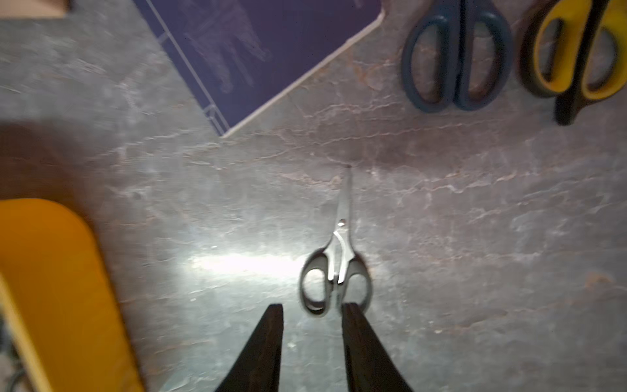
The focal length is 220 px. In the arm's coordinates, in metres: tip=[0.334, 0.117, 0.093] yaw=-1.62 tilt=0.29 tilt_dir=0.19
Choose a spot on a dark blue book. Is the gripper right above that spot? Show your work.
Dark blue book: at (257, 50)
Where the gripper would land: (318, 240)
Error right in the picture ~ -0.041 m
Error up in the picture ~ 0.126 m
Picture right, in the arm's axes = (cos(yaw), sin(yaw)) = (cos(-1.62), sin(-1.62)) = (-0.049, -0.999)
Picture up, in the arm's axes = (-sin(yaw), cos(yaw)) = (0.999, -0.049)
Move = error right * picture right + error up * picture up = -0.041 * (-0.049, -0.999) + 0.126 * (0.999, -0.049) = (0.128, 0.035) m
New position = tip + move = (0.334, 0.117) + (0.128, 0.035) = (0.462, 0.152) m
Distance to move = sqrt(0.128**2 + 0.035**2) = 0.133 m
Lined up (within 0.02 m)? 0.133 >= 0.02, so no
